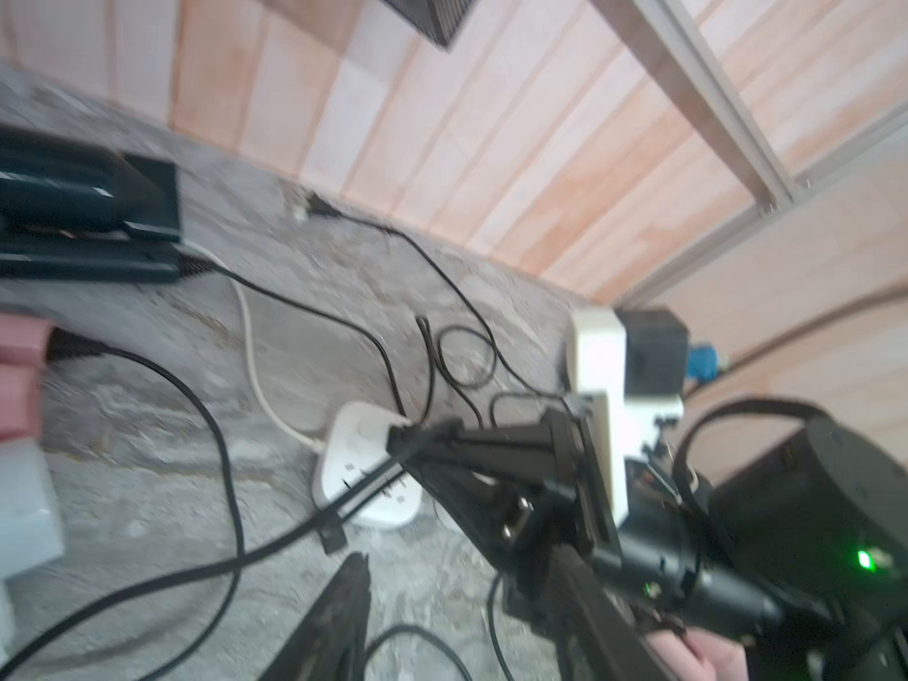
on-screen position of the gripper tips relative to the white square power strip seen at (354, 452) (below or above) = below
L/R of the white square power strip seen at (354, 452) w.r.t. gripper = left
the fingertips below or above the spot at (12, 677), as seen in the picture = above
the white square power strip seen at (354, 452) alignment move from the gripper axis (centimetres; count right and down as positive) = -9.4, 14.3
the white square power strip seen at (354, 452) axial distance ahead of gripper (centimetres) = 20.2
